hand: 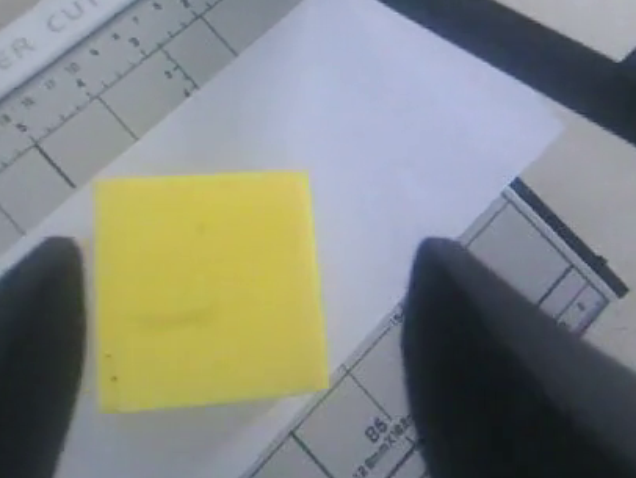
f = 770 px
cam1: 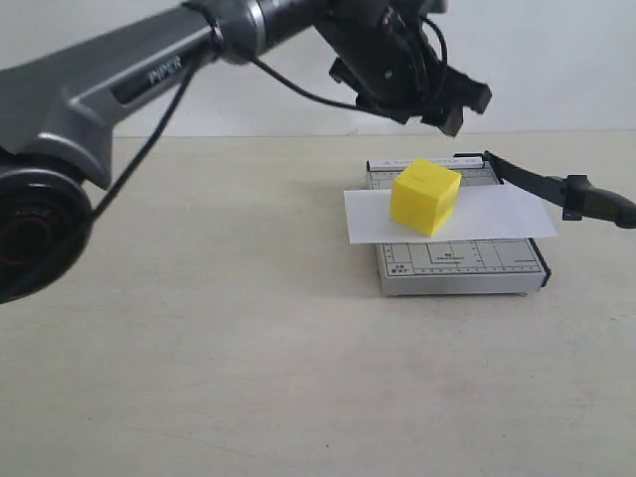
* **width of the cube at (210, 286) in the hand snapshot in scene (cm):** 6
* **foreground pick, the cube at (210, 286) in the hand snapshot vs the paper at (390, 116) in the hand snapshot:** cube
